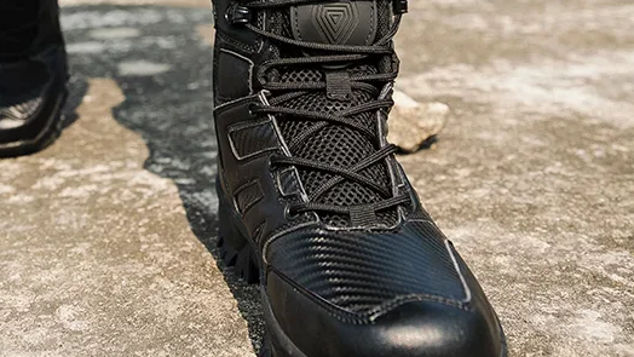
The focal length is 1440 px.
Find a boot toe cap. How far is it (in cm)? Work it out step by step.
Position in the image: (380, 301)
Endpoints: (266, 280), (499, 328)
Span in the image = √((499 − 266)² + (328 − 280)²) = 238 px
Actual span ≈ 10.6 cm
Distance = focal length × actual span / span in the image = 1440 × 10.6 / 238 = 64.1 cm
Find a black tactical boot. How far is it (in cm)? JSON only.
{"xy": [335, 163], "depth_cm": 71.5}
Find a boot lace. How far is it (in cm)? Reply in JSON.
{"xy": [324, 79], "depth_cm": 73.9}
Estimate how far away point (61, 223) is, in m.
0.847
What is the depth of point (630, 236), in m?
0.795
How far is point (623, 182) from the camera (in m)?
0.880
